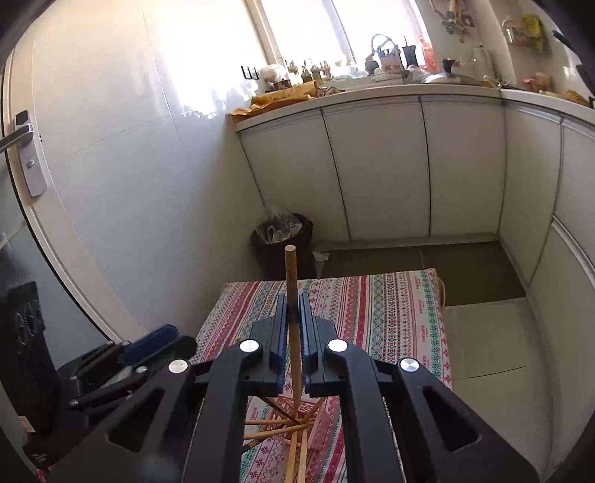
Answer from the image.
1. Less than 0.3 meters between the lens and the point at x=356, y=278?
No.
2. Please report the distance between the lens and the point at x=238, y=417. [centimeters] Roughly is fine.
5 centimeters.
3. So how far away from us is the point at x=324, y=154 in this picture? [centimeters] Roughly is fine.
90 centimeters.
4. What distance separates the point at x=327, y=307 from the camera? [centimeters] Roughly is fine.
53 centimeters.
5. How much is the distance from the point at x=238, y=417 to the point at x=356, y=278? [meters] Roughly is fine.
0.56 meters.
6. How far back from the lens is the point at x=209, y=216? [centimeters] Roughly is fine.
79 centimeters.
